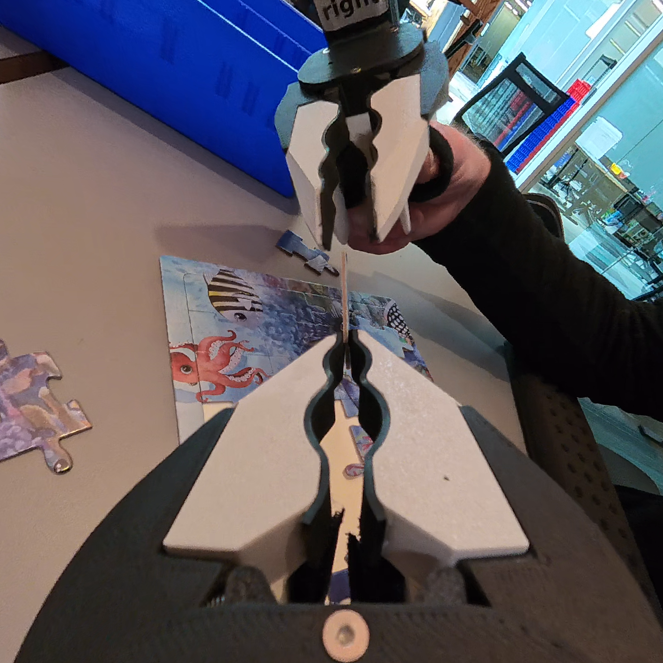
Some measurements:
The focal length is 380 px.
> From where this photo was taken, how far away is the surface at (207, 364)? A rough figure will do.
~0.23 meters.
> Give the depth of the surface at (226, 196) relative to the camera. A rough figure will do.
~0.36 meters.
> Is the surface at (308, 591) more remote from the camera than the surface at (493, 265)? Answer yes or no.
No.
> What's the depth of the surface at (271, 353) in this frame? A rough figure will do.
~0.26 meters.
